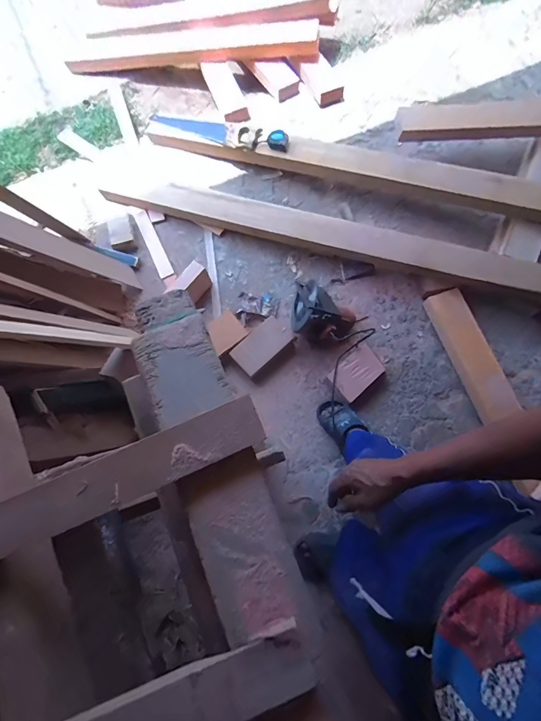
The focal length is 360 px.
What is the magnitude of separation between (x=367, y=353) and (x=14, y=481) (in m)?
1.07

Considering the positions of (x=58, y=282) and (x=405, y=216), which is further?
(x=405, y=216)

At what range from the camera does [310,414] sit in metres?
1.32

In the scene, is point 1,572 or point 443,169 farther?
point 443,169

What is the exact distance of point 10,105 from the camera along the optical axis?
1.74 m

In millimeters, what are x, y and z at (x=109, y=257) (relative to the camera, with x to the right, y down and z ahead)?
(-605, -389, 1362)

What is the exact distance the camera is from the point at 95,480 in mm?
550

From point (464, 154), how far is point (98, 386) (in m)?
1.65

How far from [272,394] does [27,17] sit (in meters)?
2.35

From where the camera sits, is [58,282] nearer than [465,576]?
No

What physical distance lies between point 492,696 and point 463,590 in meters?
0.08

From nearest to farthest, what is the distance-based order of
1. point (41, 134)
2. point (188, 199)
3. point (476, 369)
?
point (476, 369), point (188, 199), point (41, 134)

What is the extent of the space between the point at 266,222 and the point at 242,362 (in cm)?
57.0

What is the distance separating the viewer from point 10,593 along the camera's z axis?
55.8cm

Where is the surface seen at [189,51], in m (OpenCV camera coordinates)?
(-0.394, -1.500, 1.756)

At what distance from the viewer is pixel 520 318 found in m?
1.33

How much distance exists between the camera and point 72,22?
6.056 feet

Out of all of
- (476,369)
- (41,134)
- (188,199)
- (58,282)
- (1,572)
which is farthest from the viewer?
(41,134)

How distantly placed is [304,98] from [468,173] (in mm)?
779

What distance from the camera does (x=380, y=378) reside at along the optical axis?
1333 mm

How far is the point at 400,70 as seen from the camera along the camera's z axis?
156.0 centimetres

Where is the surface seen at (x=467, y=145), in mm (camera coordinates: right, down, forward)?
(788, -861, 1447)

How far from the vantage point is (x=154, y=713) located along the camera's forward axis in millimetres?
496
